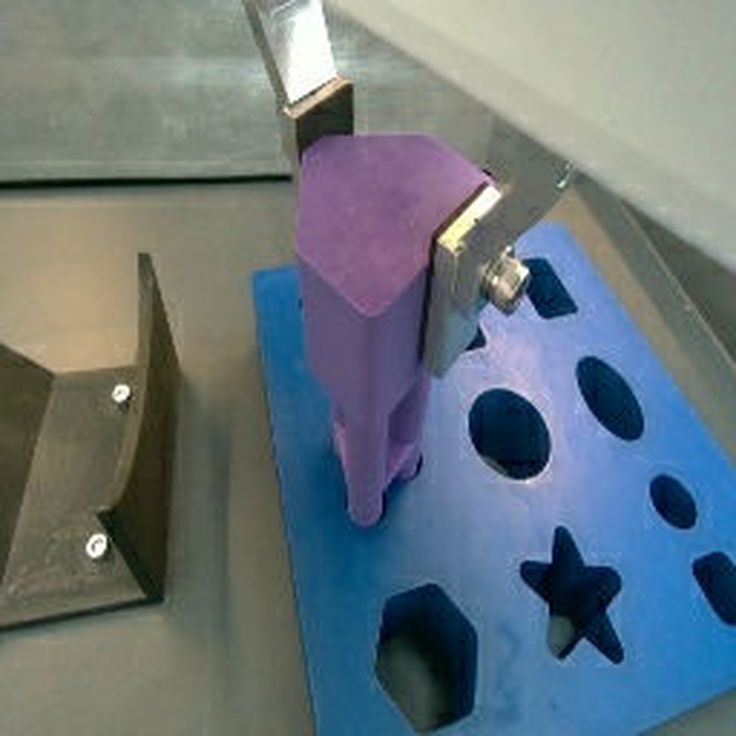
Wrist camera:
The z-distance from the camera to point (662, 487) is 23 centimetres.
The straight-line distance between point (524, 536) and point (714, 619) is 8 centimetres.
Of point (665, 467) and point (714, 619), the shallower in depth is point (714, 619).
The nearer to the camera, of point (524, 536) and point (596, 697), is point (596, 697).
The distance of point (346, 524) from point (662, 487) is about 17 centimetres.
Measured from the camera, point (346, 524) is 20 centimetres away.
